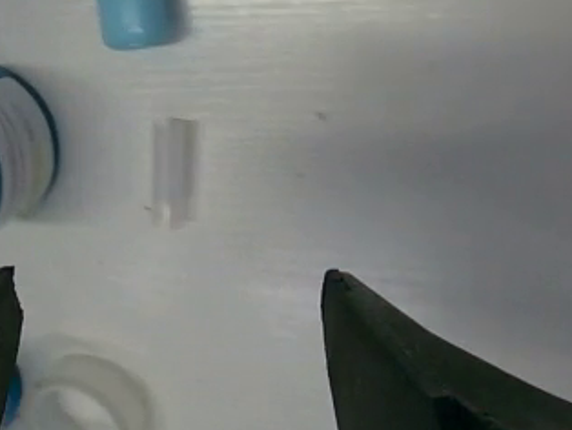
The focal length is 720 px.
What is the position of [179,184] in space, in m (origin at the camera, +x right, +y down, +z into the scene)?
(-0.041, -0.011, 0.270)

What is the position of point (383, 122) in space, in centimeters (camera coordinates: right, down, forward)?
(3.2, -3.1, 24.6)

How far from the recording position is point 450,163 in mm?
245

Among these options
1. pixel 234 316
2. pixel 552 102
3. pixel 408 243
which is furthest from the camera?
pixel 234 316

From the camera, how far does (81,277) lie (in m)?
0.29

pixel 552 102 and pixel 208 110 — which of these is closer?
pixel 552 102

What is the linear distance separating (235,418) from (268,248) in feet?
0.26

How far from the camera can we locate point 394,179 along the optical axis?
9.88 inches

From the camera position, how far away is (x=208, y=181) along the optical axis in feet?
0.88

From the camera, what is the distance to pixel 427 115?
0.793 ft

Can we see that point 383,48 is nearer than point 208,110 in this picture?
Yes

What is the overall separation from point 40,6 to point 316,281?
14.6 centimetres

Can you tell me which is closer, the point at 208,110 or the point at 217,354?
the point at 208,110

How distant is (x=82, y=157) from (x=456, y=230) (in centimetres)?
14.2

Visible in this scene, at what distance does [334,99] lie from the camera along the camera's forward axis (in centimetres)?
24.7

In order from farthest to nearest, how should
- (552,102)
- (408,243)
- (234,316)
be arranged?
(234,316)
(408,243)
(552,102)

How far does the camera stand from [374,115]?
0.806ft

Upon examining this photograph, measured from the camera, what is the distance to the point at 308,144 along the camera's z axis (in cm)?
25.4

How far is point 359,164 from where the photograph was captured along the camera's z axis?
0.25 meters

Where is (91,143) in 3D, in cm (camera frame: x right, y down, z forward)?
(-7.6, -2.8, 27.3)

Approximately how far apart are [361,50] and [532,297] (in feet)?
0.33

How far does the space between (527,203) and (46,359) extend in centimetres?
21.0

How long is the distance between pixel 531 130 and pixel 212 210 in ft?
0.37
